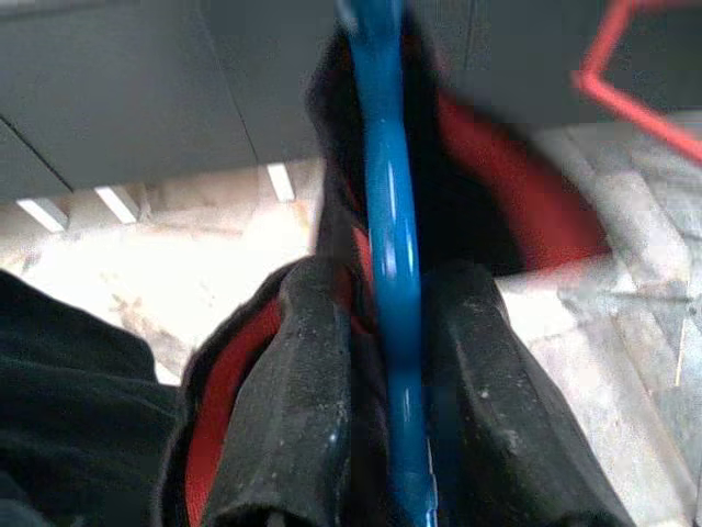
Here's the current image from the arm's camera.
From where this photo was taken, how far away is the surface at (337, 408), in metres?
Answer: The depth is 0.057m.
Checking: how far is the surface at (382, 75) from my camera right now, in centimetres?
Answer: 8.3cm, roughly.
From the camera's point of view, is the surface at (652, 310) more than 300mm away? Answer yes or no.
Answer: Yes
